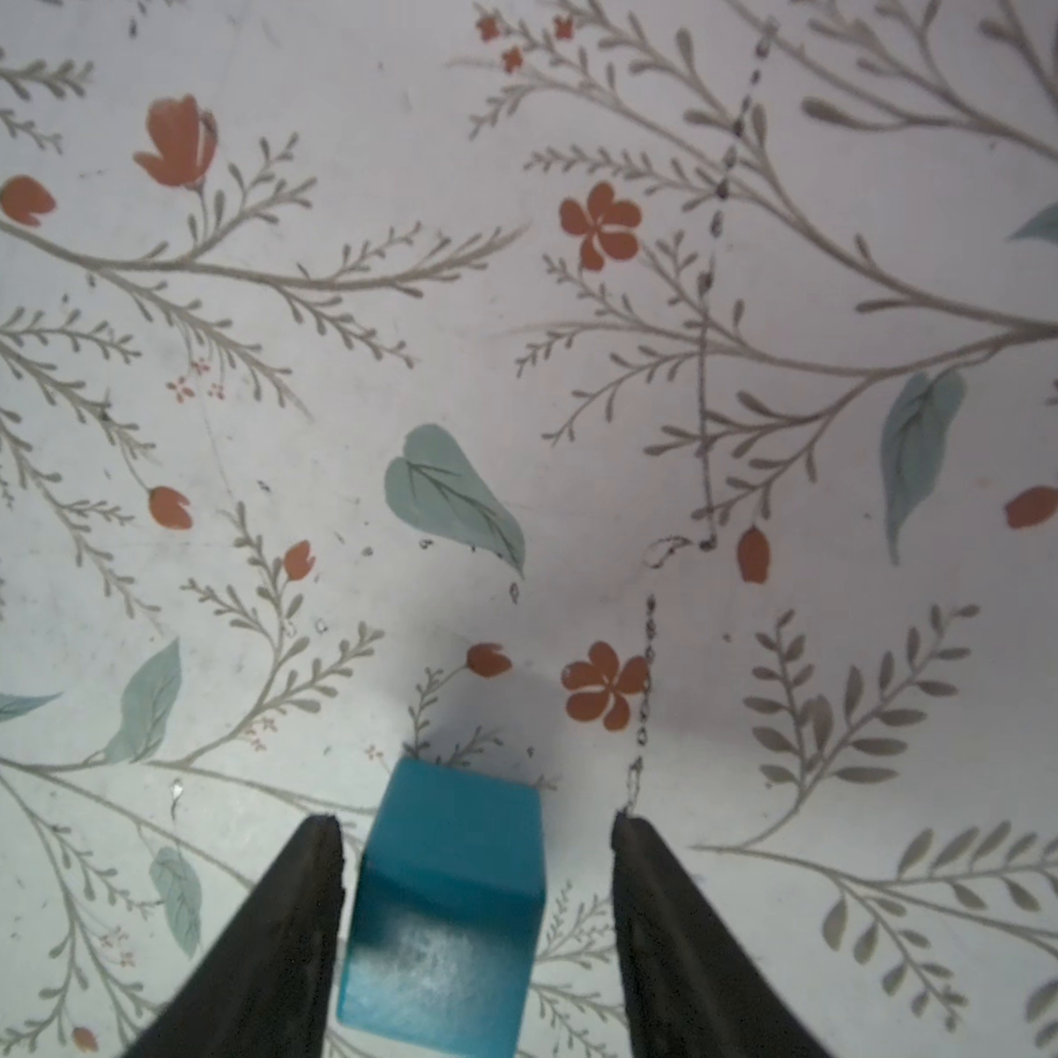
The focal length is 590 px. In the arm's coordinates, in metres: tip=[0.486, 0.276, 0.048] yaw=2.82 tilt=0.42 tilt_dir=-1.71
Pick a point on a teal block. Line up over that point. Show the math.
Teal block: pixel (448, 906)
Going straight down, the gripper lands at: (470, 852)
Error right in the image ≈ -0.003 m
Error up in the image ≈ -0.005 m
Image right, in the arm's axes = (cos(yaw), sin(yaw)) = (cos(2.82), sin(2.82)) = (-0.949, 0.316)
Image up, in the arm's axes = (-sin(yaw), cos(yaw)) = (-0.316, -0.949)
Move = error right × image right + error up × image up = -0.003 × (-0.949, 0.316) + (-0.005) × (-0.316, -0.949) = (0.004, 0.004) m
Goal = tip + move = (0.486, 0.276) + (0.004, 0.004) = (0.490, 0.280) m
Distance to move = √(0.004² + 0.004²) = 0.006 m
Lined up to begin with (within 0.02 m)? 0.006 < 0.02, so yes
